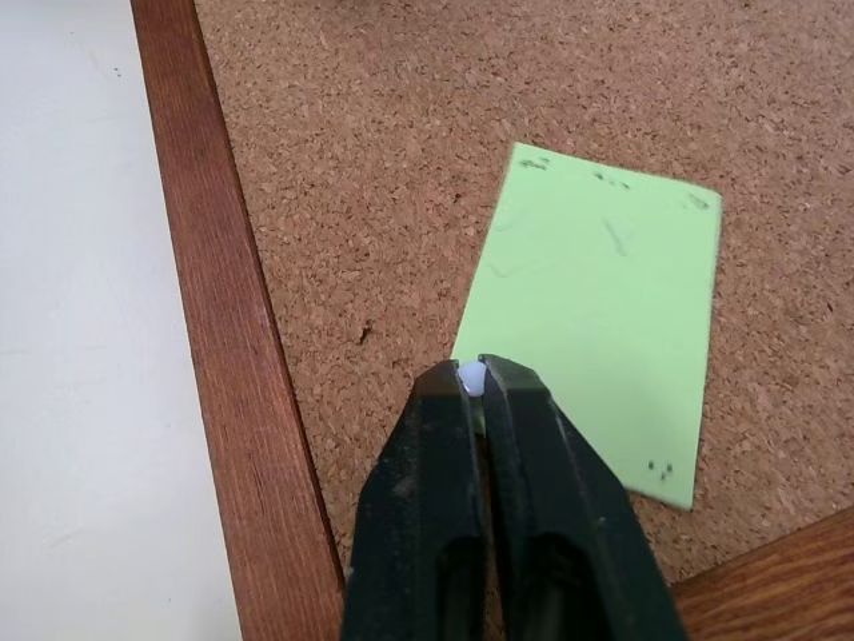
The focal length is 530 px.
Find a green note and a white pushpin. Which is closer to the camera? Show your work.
Green note: pixel (591, 293), depth ≈ 11.7 cm
White pushpin: pixel (473, 373), depth ≈ 9.7 cm
Comparison: 9.7 < 11.7
Closer: white pushpin
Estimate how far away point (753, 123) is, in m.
0.140
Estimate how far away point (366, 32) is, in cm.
15.4
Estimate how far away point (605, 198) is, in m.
0.128
